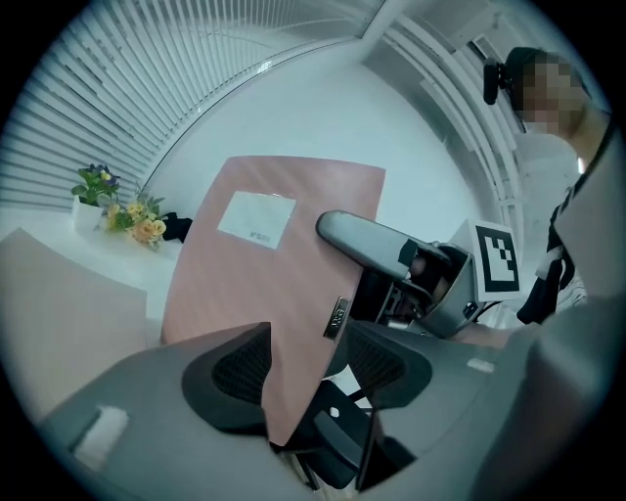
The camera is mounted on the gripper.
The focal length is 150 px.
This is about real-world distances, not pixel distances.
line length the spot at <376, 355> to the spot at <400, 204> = 1057 millimeters
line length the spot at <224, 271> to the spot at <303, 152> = 782 millimeters
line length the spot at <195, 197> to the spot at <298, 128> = 652 millimeters
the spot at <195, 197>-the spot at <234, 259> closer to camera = the spot at <234, 259>
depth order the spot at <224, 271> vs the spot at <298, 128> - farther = the spot at <298, 128>
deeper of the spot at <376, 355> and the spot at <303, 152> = the spot at <303, 152>
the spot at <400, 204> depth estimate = 892 millimeters
